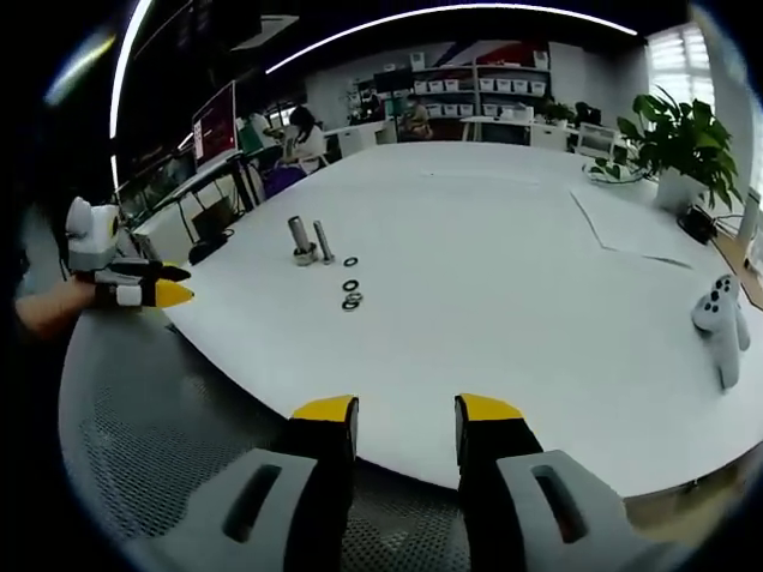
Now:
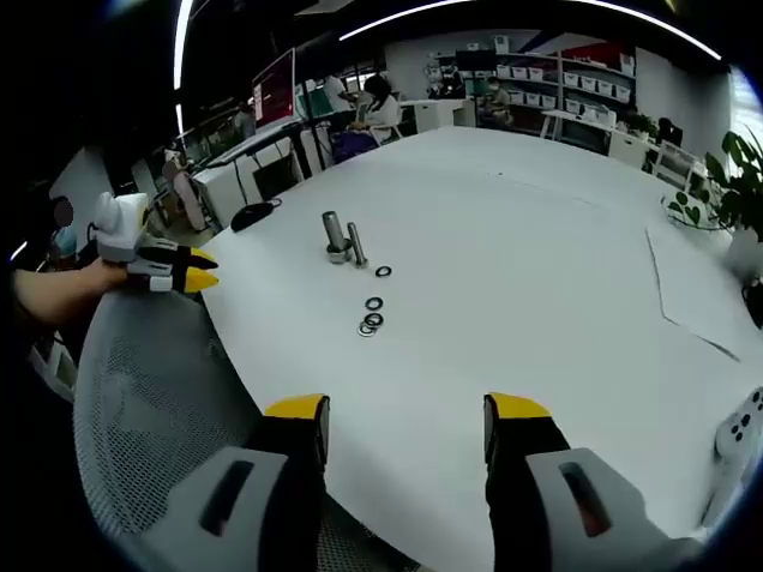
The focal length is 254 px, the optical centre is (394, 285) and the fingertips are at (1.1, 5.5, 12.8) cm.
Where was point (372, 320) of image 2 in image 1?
[353, 298]
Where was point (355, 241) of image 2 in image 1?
[322, 238]
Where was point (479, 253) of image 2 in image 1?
[431, 234]
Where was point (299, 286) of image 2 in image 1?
[273, 289]
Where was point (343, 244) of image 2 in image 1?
[308, 246]
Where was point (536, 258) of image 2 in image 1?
[481, 228]
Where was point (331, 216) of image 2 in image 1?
[296, 220]
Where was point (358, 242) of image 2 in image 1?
[324, 239]
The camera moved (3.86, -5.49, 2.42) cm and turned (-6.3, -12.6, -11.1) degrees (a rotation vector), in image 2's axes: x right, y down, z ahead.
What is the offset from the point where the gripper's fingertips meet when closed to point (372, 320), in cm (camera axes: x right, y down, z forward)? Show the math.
Same point in image 1: (353, 298)
Lens distortion: small
With the camera's turn undone = (353, 298) rotated by (6.3, 12.6, 11.1) degrees = (410, 267)
Disparity in y = 267 − 320 = -53 px
Pixels from centre = 267 − 285 = -18 px
Depth = (focal length × move down − pixels from centre × move ahead) ÷ disparity = (254 × (-5.49) − (-18) × 2.42) ÷ (-53) = (-1394.46 − (-43.56)) ÷ (-53) = -1350.9 ÷ (-53) = 25.5 cm
Right of the camera = (x − centre x) × depth ÷ focal length = (372 − 394) × 25.5 ÷ 254 = -2.2 cm
Down from the camera = (y − centre y) × depth ÷ focal length = (320 − 285) × 25.5 ÷ 254 = 3.5 cm
Offset = (right, down, depth) − fingertips = (-2.2, 3.5, 25.5) − (1.1, 5.5, 12.8) = (-3.3, -2.0, 12.7) cm
Would the fingertips close on that exact spot? no
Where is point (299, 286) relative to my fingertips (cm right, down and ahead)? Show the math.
Same point in image 1: (273, 289)
Lens distortion: small
With the camera's turn undone = (273, 289) rotated by (6.3, 12.6, 11.1) degrees = (339, 245)
Disparity in y = 245 − 286 = -41 px
Pixels from centre = 245 − 285 = -40 px
Depth = (focal length × move down − pixels from centre × move ahead) ÷ disparity = (254 × (-5.49) − (-40) × 2.42) ÷ (-41) = (-1394.46 − (-96.8)) ÷ (-41) = -1297.66 ÷ (-41) = 31.7 cm
Right of the camera ≈ -12.6 cm
Down from the camera ≈ 0.0 cm
Offset = (right, down, depth) − fingertips = (-12.6, 0.0, 31.7) − (1.1, 5.5, 12.8) = (-13.7, -5.5, 18.9) cm
Would the fingertips close on that exact spot? no
